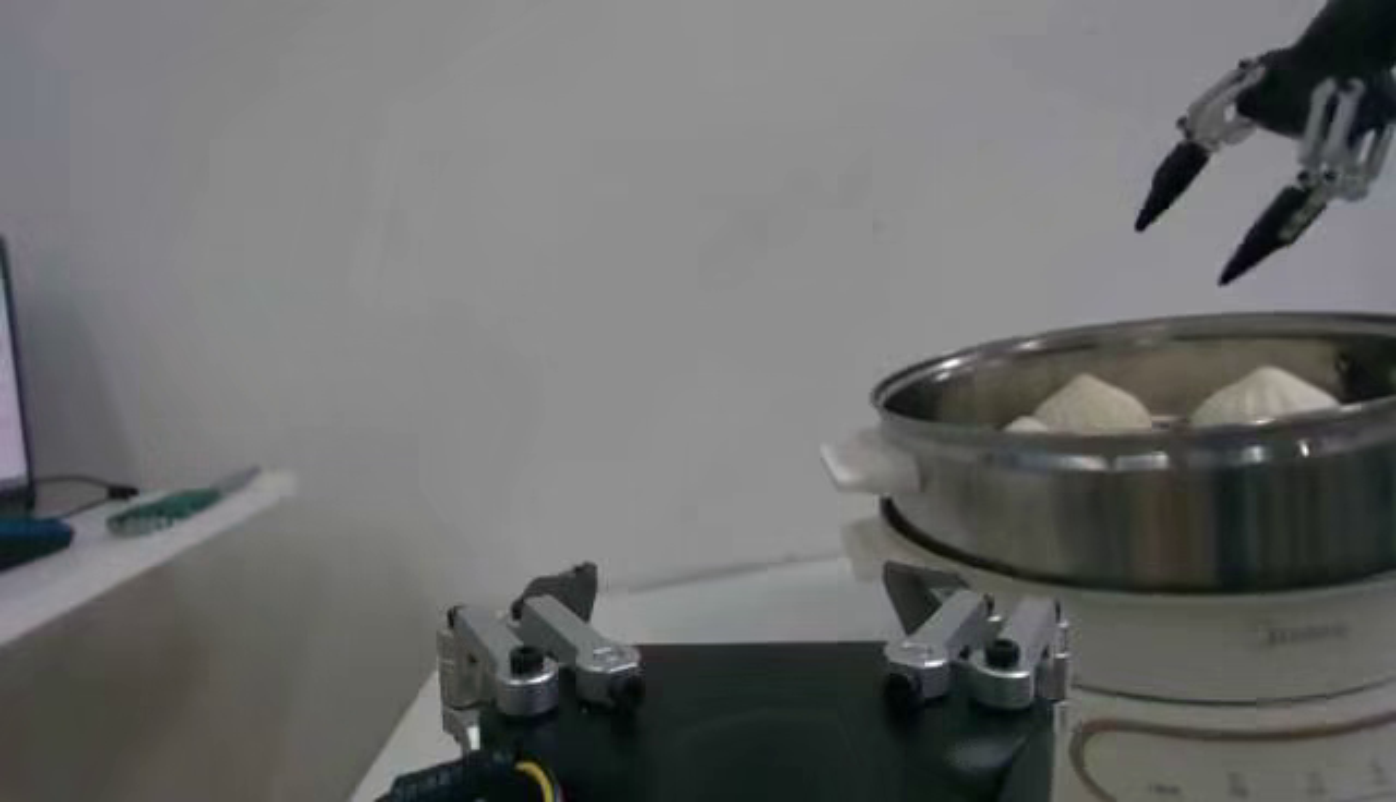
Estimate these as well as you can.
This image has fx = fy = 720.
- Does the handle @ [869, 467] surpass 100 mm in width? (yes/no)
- no
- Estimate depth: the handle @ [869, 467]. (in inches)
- It's 15.7 in away.
